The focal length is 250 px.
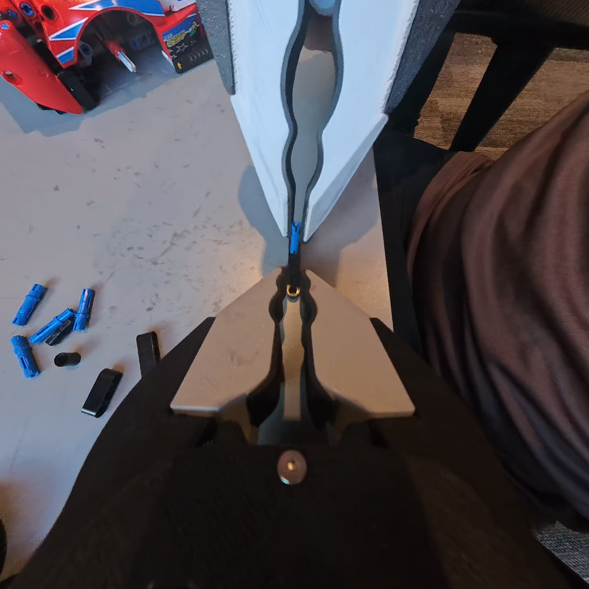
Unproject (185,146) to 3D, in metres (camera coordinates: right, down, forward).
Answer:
(-0.076, -0.103, 0.172)

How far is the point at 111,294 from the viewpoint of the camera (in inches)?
5.74

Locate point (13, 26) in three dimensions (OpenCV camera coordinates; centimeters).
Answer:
(-14.6, -13.9, 12.8)

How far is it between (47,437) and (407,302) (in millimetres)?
266

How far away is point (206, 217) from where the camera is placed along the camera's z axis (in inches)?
6.33

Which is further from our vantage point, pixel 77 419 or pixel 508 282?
pixel 508 282

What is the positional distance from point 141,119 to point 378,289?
20.2 centimetres

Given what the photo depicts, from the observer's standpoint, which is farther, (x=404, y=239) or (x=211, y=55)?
(x=404, y=239)

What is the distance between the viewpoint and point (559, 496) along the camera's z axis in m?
0.20

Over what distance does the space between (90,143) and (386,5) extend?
0.626 ft

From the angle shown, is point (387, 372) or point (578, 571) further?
point (578, 571)

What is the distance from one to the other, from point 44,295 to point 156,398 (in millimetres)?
135

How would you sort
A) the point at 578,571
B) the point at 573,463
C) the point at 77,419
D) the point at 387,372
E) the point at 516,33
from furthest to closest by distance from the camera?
the point at 578,571, the point at 516,33, the point at 573,463, the point at 77,419, the point at 387,372

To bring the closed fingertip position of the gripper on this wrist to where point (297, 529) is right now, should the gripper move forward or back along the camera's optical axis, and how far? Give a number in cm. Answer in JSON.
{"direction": "back", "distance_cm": 11.0}

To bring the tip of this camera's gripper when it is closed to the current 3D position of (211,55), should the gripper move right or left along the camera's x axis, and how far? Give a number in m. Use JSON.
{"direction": "left", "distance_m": 0.063}

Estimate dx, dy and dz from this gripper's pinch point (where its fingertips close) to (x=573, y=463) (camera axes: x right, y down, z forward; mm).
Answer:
(177, 122, 4)

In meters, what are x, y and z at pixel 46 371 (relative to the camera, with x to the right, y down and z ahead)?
(-0.134, 0.042, 0.134)

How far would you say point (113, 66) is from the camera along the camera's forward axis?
18.4cm

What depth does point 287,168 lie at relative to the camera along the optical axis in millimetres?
113

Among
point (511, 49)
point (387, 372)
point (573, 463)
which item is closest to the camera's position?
point (387, 372)

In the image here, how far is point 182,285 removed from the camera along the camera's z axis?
0.490 ft

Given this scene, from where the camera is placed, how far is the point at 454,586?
0.04 metres

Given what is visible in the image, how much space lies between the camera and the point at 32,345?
0.448 feet

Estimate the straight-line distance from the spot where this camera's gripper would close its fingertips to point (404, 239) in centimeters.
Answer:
17.1

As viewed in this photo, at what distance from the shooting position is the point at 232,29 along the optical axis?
0.09 metres

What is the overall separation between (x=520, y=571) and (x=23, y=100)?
0.32m

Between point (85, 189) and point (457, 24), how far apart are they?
341mm
